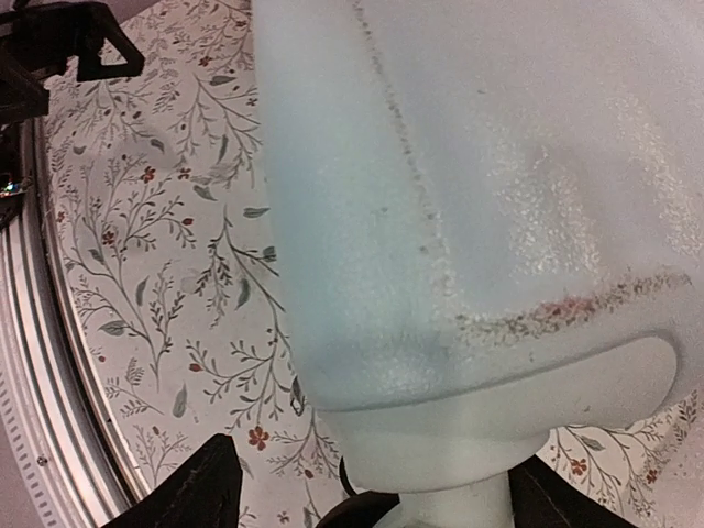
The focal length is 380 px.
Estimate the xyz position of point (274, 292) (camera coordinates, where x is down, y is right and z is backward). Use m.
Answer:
(0.024, -0.065, -0.301)

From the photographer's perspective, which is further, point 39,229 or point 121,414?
point 39,229

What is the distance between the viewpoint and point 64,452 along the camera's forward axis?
26.1 centimetres

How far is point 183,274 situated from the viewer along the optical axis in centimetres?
30.8

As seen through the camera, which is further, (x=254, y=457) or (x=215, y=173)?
(x=215, y=173)

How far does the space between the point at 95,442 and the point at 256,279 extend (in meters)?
0.227

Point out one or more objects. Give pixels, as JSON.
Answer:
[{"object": "moulded wheel mount", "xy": [451, 484]}]

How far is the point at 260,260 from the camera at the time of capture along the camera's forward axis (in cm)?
30.9

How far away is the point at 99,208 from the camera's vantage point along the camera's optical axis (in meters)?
0.335

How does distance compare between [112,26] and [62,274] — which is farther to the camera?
[62,274]

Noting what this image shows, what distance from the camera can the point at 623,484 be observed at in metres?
0.233

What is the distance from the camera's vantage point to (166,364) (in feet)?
0.938

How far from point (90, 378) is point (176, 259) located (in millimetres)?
147

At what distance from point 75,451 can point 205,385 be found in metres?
0.172

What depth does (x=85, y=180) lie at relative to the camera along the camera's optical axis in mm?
348

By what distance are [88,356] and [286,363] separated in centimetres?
20.2

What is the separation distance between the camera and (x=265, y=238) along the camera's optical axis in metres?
0.314

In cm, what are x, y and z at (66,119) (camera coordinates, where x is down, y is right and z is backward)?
(-19.6, -39.5, -38.4)
